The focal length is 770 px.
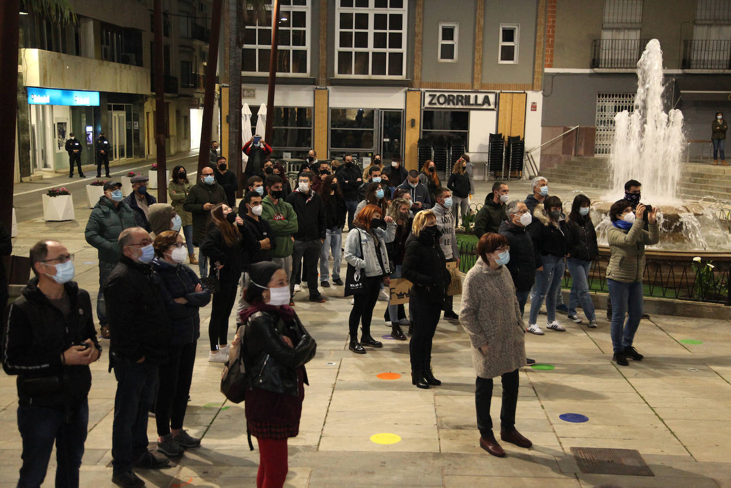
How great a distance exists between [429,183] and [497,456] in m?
10.3

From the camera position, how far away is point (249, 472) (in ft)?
19.0

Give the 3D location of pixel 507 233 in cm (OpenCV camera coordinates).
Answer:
(160, -12, 862)

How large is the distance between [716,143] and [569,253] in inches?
837

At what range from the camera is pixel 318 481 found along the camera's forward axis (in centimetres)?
562

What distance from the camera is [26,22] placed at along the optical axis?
30.6 meters

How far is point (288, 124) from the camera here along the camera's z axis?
112 feet

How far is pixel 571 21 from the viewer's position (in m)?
34.0

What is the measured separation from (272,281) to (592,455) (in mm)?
3216

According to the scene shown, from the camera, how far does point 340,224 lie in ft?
41.9

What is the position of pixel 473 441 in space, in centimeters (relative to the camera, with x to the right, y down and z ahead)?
(91, 166, 647)

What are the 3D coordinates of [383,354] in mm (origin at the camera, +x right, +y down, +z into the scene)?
(210, 1296, 9039)

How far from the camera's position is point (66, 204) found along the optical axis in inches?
785

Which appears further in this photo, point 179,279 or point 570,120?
point 570,120

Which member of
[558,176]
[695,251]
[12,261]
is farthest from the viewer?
[558,176]

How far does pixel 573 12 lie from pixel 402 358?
28.9 metres

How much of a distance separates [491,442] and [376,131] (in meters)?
28.7

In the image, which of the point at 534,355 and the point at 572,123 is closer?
the point at 534,355

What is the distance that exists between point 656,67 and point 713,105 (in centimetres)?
536

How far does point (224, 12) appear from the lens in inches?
1417

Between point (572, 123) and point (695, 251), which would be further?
point (572, 123)

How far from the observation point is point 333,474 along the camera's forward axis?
5.74 m

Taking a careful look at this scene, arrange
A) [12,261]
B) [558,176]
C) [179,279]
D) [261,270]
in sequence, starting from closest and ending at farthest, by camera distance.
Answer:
[261,270] < [179,279] < [12,261] < [558,176]
